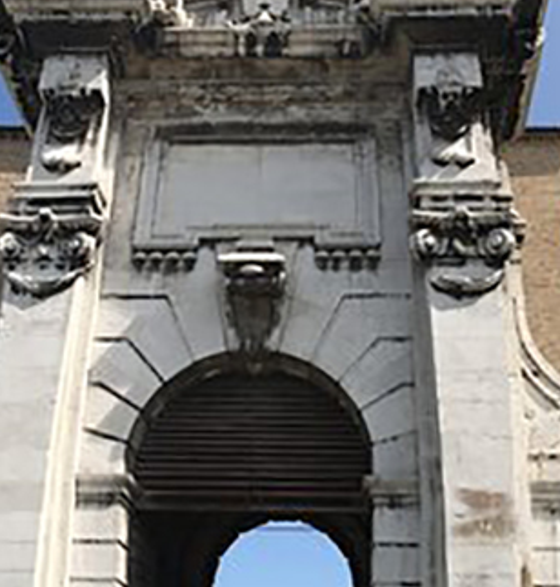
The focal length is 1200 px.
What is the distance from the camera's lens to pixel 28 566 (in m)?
15.1

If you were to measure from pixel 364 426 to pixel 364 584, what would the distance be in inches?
309

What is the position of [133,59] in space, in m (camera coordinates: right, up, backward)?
(-2.21, 3.54, -18.40)

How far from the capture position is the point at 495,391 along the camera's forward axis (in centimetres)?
1575

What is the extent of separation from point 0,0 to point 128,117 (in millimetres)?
2493

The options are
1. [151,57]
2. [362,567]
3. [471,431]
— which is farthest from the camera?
[362,567]

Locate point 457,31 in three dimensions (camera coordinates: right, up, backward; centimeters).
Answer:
(258, 380, -1766)

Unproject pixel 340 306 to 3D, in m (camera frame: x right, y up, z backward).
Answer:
(0.86, -0.18, -17.05)

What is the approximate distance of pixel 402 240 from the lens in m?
17.3

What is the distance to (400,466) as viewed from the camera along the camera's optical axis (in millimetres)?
16100

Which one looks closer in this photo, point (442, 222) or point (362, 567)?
point (442, 222)

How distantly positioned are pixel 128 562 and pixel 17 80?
7751mm

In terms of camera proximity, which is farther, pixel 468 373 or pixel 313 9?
pixel 313 9

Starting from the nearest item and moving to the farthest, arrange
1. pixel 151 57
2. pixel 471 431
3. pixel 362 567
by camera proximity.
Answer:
1. pixel 471 431
2. pixel 151 57
3. pixel 362 567

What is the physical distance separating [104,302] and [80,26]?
4145 millimetres

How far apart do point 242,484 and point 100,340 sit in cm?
288

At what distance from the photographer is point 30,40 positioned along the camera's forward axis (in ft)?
60.0

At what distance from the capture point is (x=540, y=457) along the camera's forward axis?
16632mm

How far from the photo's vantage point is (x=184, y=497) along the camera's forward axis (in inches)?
672

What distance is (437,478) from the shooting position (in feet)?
51.3

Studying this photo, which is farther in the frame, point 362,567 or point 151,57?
point 362,567

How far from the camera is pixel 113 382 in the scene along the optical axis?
1681cm

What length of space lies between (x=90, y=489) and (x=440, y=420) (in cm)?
479
